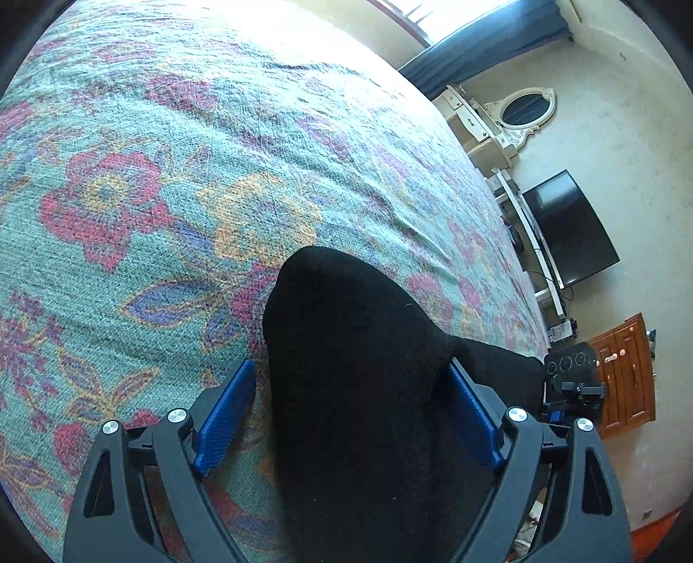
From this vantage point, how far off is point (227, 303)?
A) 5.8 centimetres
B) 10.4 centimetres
B
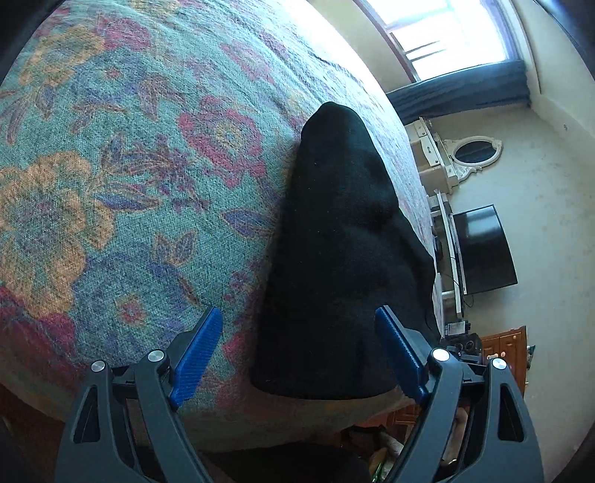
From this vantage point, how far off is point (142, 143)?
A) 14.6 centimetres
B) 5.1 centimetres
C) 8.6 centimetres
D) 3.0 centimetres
C
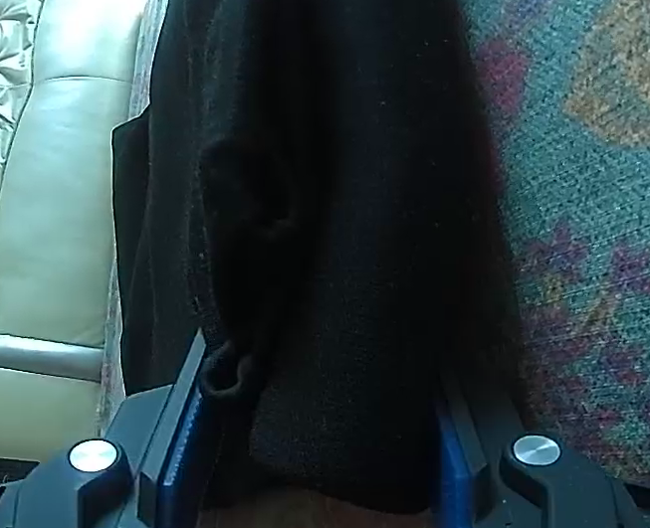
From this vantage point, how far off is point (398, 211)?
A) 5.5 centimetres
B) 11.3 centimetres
B
